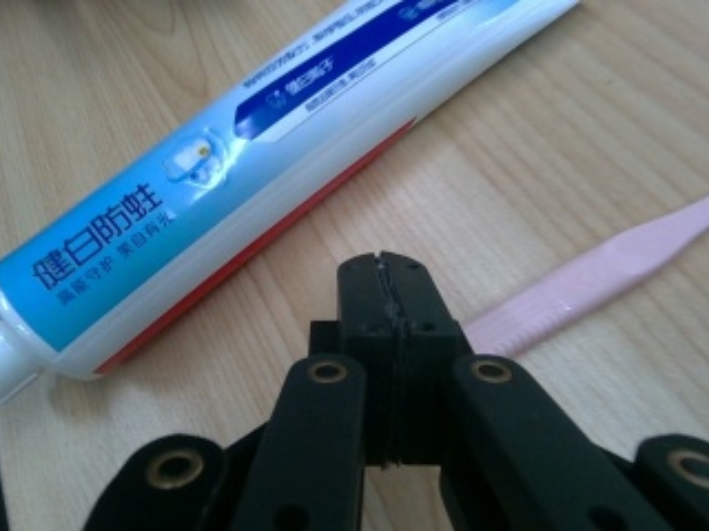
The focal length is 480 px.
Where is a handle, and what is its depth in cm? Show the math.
Position in the image: (632, 259)
Edge pixels: (634, 228), (657, 268)
Span in the image = √((657 − 634)² + (268 − 228)²) = 46 px
Physical span ≈ 1.2 cm
Distance = focal length × physical span / span in the image = 480 × 1.2 / 46 = 12.5 cm
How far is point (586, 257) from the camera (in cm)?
12.3
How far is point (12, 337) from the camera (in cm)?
11.2
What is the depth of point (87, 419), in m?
0.130
